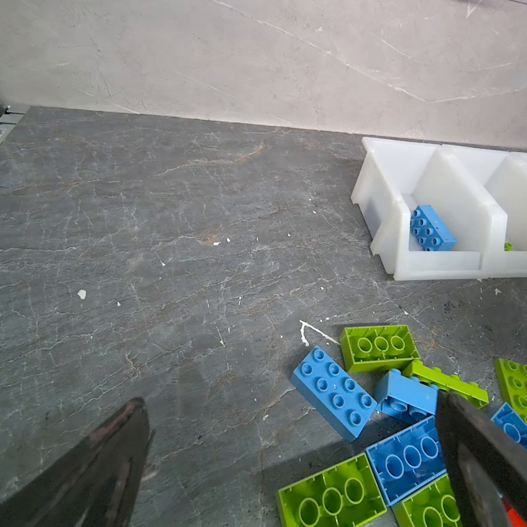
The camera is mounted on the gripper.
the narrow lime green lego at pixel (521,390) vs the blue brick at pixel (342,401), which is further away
the narrow lime green lego
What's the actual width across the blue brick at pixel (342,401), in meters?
0.03 m
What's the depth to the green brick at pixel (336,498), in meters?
0.19 m
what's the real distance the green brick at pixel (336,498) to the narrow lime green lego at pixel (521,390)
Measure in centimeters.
20 cm
